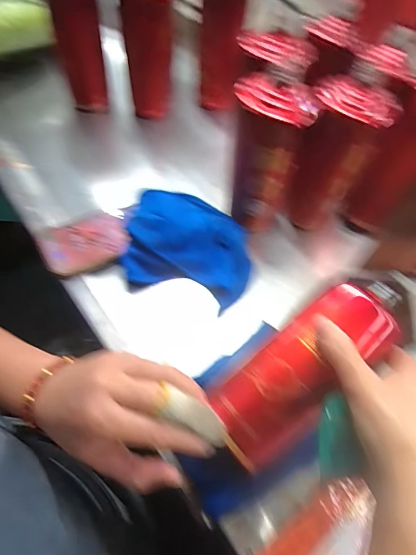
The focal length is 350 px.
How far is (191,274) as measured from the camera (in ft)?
1.444

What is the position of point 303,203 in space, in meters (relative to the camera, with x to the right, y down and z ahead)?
(0.125, -0.095, 0.465)

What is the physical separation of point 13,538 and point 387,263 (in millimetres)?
355

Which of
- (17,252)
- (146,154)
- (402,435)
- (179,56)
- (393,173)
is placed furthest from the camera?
(17,252)

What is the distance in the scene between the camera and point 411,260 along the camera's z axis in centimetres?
30.5

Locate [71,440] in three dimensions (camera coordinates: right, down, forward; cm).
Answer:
(-9.7, 11.6, 23.8)

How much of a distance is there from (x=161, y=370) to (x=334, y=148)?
12.45 inches

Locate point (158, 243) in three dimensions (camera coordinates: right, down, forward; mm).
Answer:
(-58, -39, 425)

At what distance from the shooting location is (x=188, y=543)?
34.2 centimetres

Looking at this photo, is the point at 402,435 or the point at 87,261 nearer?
the point at 402,435

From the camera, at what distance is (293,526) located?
0.290 metres

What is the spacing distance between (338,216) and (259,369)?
0.294 metres

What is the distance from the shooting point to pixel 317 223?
49.3 centimetres

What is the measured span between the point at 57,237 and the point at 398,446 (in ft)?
1.362

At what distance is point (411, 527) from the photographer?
0.567 ft

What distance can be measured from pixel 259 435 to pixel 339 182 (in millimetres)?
314

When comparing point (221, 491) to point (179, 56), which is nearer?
point (221, 491)

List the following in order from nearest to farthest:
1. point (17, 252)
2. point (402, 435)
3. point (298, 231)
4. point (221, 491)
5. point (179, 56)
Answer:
1. point (402, 435)
2. point (221, 491)
3. point (298, 231)
4. point (179, 56)
5. point (17, 252)

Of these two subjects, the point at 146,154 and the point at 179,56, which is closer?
the point at 146,154

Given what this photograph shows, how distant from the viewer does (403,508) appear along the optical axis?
17.8cm

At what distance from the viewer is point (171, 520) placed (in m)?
0.343

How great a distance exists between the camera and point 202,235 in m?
0.435

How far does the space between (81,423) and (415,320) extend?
0.972ft
